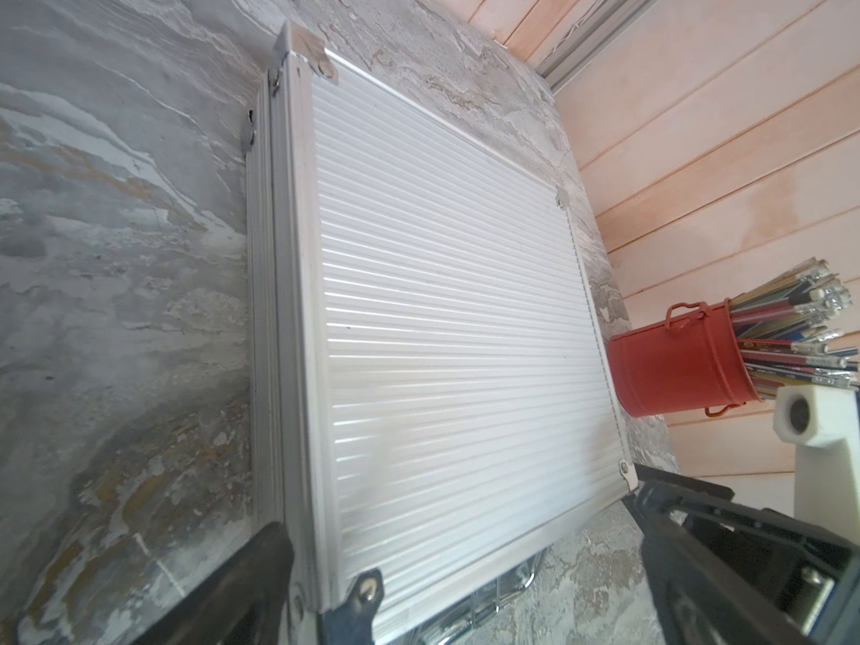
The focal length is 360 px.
For the next grasp on the red bucket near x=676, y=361, shift left or shift right?
Answer: Right, that's it.
How far does the hand have to reach forward to get level with the red bucket? Answer in millimetres.
Answer: It's 231 mm.
